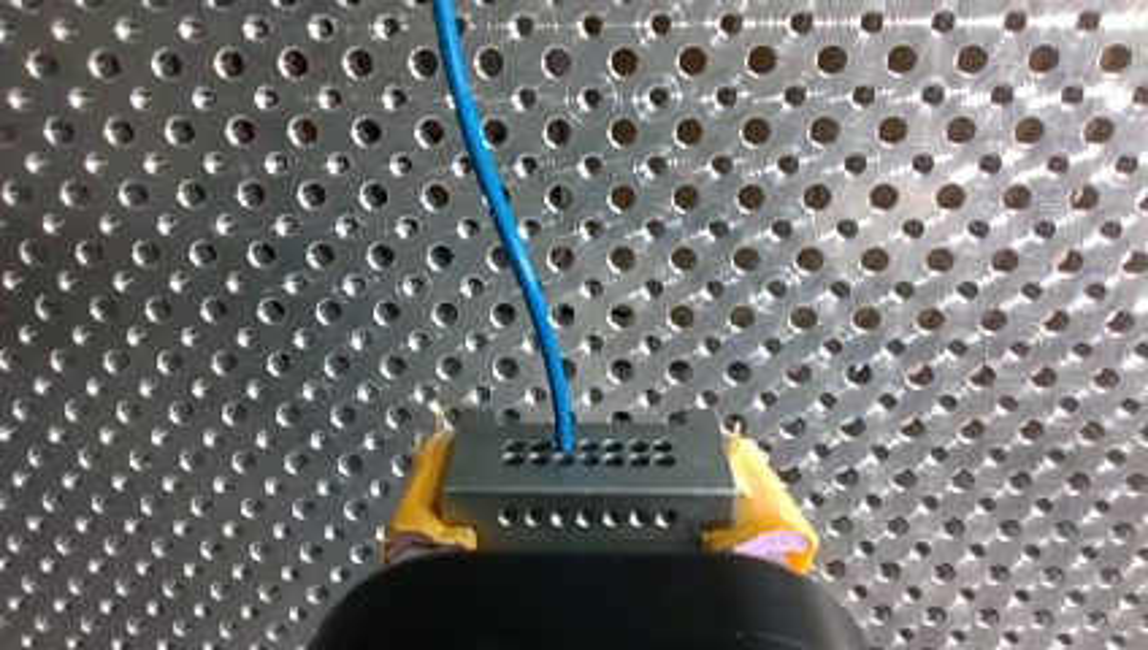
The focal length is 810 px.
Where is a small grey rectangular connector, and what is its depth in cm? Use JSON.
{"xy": [634, 494], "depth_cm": 11.4}
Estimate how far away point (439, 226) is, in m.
0.266
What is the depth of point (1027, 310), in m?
0.265
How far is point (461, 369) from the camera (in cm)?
28.6
